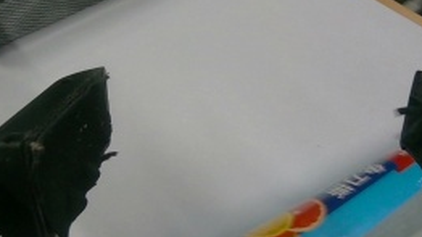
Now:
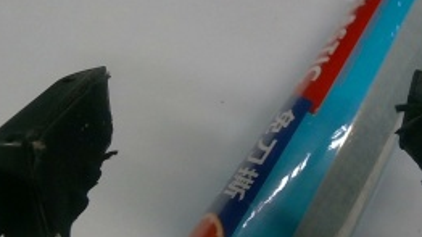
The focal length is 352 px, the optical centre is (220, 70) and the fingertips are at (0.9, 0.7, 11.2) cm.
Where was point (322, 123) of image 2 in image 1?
[403, 179]
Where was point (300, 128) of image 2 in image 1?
[386, 176]
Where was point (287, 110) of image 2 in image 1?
[378, 164]
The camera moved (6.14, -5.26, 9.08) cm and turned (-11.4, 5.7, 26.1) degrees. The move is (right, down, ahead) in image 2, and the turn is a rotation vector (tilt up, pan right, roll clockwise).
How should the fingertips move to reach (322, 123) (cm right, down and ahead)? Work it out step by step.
Match in image 1: (403, 179)
Lens distortion: small
With the camera's turn undone = (403, 179) rotated by (11.4, -5.7, -26.1) degrees = (371, 28)
Shift in y = 28 - 123 = -95 px
Pixels from centre = 28 - 70 = -42 px
Depth = (focal length * move down - pixels from centre * move ahead) / shift = (352 * (-5.26) - (-42) * 9.08) / (-95) = (-1851.52 - (-381.36)) / (-95) = -1470.16 / (-95) = 15.5 cm
Right of the camera = (x - centre x) * depth / focal length = (322 - 220) * 15.5 / 352 = 4.5 cm
Down from the camera = (y - centre y) * depth / focal length = (123 - 70) * 15.5 / 352 = 2.3 cm
From the fingertips = (right, down, depth) - fingertips = (4.5, 2.3, 15.5) - (0.9, 0.7, 11.2) = (3.6, 1.6, 4.3) cm
Between the fingers? no
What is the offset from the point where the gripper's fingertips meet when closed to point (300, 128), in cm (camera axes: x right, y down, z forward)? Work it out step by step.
Match in image 1: (386, 176)
Lens distortion: small
With the camera's turn undone = (386, 176) rotated by (11.4, -5.7, -26.1) degrees = (356, 32)
Shift in y = 32 - 128 = -96 px
Pixels from centre = 32 - 70 = -38 px
Depth = (focal length * move down - pixels from centre * move ahead) / shift = (352 * (-5.26) - (-38) * 9.08) / (-96) = (-1851.52 - (-345.04)) / (-96) = -1506.48 / (-96) = 15.7 cm
Right of the camera = (x - centre x) * depth / focal length = (300 - 220) * 15.7 / 352 = 3.6 cm
Down from the camera = (y - centre y) * depth / focal length = (128 - 70) * 15.7 / 352 = 2.6 cm
From the fingertips = (right, down, depth) - fingertips = (3.6, 2.6, 15.7) - (0.9, 0.7, 11.2) = (2.7, 1.9, 4.5) cm
Between the fingers? no
